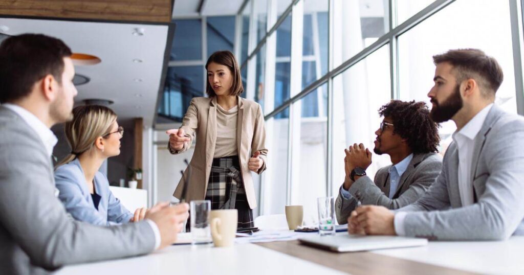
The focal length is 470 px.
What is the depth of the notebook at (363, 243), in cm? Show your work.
Edge pixels: (300, 242), (428, 242)
Real size ≈ 30.9 cm
Size in pixels = 428 - 300 = 128 px
Distance from the camera = focal length · real size / size in pixels = 470 · 30.9 / 128 = 113.5 cm
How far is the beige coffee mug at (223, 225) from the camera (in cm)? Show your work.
Edge pixels: (223, 209), (223, 247)
Real size ≈ 10.1 cm
Size in pixels = 247 - 209 = 38 px
Distance from the camera = focal length · real size / size in pixels = 470 · 10.1 / 38 = 124.9 cm
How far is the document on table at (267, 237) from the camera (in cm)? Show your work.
Edge pixels: (235, 239), (308, 233)
Real size ≈ 23.8 cm
Size in pixels = √((308 - 235)² + (239 - 233)²) = 73 px
Distance from the camera = focal length · real size / size in pixels = 470 · 23.8 / 73 = 153.2 cm
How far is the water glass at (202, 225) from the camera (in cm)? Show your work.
Edge pixels: (199, 200), (201, 244)
Real size ≈ 12.3 cm
Size in pixels = √((201 - 199)² + (244 - 200)²) = 44 px
Distance from the camera = focal length · real size / size in pixels = 470 · 12.3 / 44 = 131.4 cm
